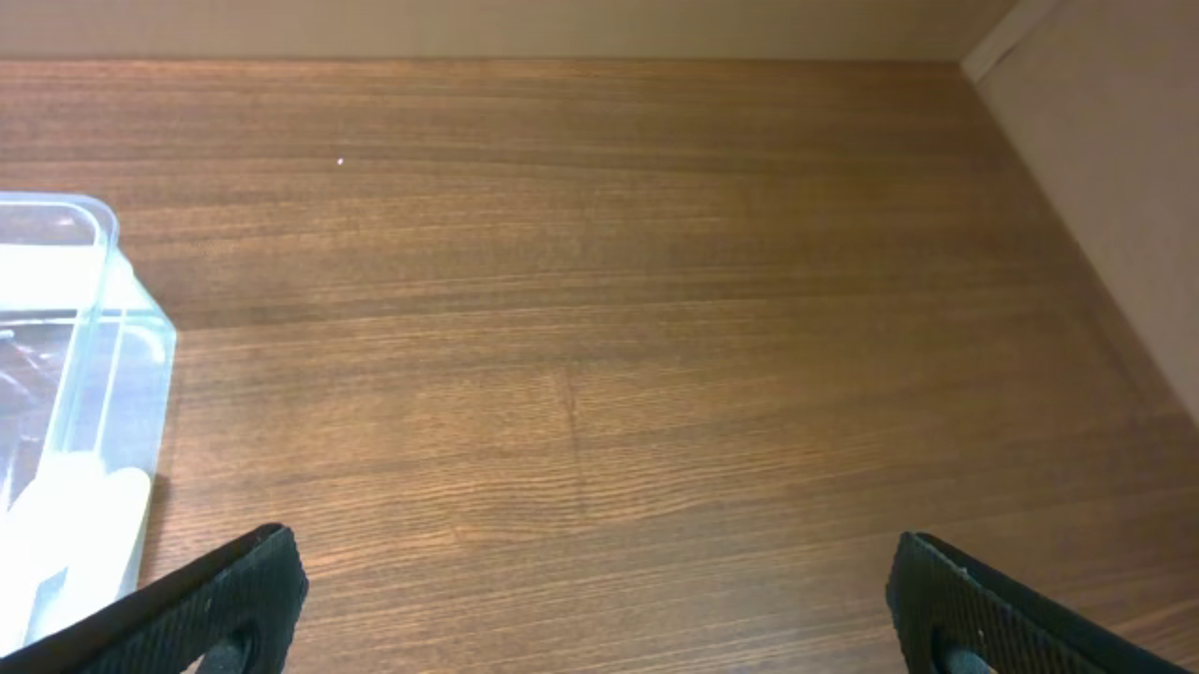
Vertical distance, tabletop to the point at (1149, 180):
6.2 cm
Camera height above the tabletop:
35.5 cm
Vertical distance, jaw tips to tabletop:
25.6 cm
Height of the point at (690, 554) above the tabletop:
0.0 cm
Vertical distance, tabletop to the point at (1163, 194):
6.4 cm
